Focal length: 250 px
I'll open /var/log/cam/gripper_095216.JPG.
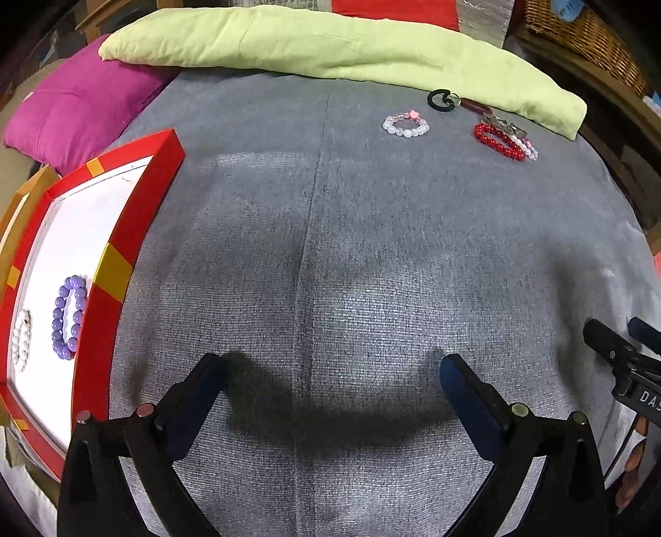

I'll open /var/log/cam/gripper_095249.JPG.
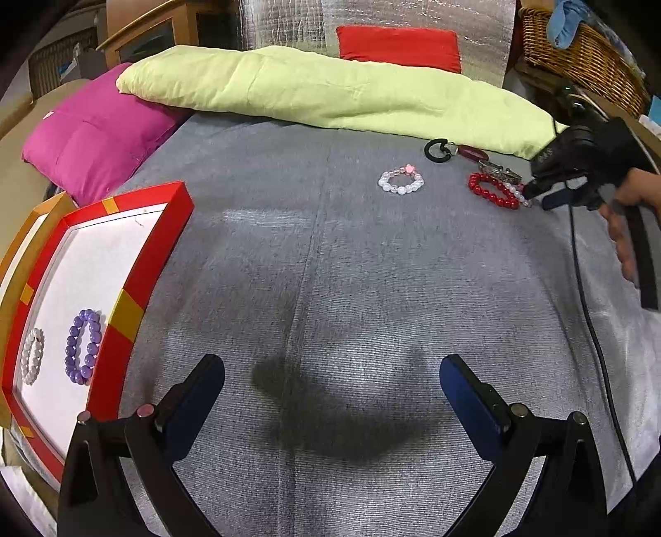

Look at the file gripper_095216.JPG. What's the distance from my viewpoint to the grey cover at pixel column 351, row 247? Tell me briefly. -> Roughly 13.7 centimetres.
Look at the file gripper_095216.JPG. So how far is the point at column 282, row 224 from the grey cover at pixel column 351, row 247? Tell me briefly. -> roughly 4.4 centimetres
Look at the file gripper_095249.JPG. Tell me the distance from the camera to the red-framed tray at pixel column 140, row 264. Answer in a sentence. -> Its depth is about 14.2 centimetres.
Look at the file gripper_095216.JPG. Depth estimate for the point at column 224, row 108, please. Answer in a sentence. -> It's 23.0 centimetres away.
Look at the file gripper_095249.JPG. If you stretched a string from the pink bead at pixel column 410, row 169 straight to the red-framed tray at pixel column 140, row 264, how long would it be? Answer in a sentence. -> I get 26.5 centimetres.
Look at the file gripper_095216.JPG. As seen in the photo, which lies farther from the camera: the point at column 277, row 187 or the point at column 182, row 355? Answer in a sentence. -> The point at column 277, row 187 is the more distant one.
